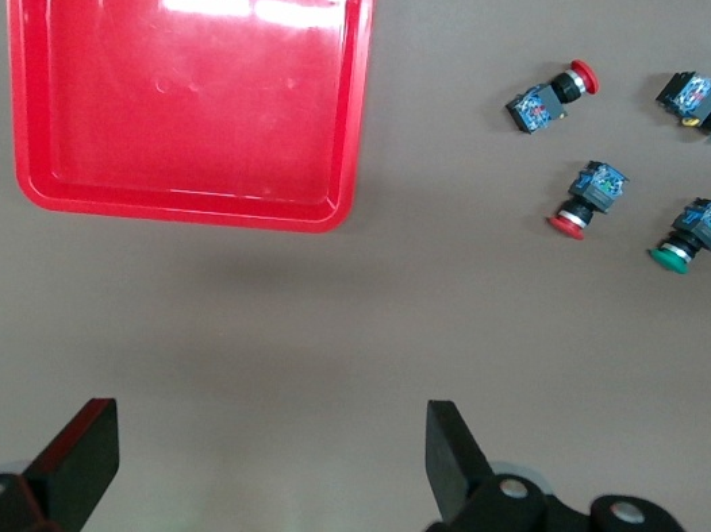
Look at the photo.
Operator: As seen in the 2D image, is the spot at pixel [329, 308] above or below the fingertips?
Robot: above
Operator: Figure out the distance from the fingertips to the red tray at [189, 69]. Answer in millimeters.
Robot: 418 millimeters
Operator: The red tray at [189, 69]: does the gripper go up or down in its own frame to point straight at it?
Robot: up
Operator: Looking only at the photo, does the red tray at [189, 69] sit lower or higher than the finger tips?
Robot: higher
